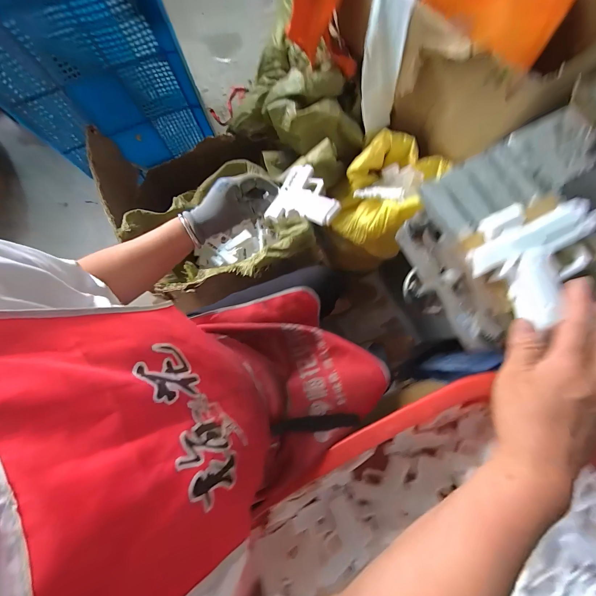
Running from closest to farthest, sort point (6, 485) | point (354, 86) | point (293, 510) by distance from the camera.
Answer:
point (6, 485), point (293, 510), point (354, 86)

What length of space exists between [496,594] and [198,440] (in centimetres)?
25.3

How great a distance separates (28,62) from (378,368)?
1099mm

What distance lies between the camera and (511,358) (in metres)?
0.248

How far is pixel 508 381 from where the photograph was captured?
240mm

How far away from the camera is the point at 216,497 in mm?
222

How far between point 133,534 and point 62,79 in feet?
3.467

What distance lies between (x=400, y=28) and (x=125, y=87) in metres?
0.756

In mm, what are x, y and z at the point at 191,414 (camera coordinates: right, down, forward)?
(-97, 106, 247)

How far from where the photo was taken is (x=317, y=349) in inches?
23.96

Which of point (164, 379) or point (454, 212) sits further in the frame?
point (454, 212)

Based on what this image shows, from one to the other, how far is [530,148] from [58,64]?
1.063 meters

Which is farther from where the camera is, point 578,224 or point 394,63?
point 394,63

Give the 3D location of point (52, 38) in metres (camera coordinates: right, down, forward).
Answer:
(-0.577, -0.610, 0.640)

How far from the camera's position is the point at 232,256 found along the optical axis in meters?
0.771

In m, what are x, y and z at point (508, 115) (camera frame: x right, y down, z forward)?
(0.409, -0.354, 0.529)

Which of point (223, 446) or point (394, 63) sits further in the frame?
point (394, 63)

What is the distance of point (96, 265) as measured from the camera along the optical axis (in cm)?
37.9

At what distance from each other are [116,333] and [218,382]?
0.118m

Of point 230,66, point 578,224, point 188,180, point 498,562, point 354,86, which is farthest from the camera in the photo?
point 230,66

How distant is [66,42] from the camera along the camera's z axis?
25.76 inches

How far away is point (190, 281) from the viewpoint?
665mm

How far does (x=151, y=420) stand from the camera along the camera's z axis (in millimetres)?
211
